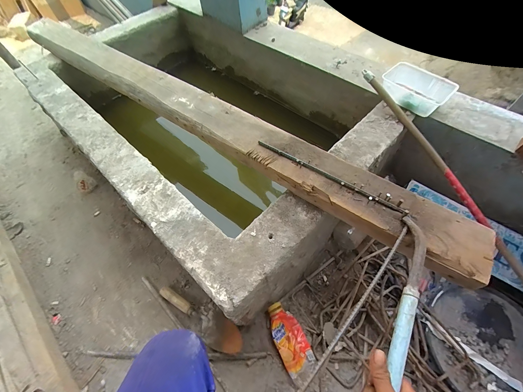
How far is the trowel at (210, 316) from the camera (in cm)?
68.0
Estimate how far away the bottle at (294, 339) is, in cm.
63.8
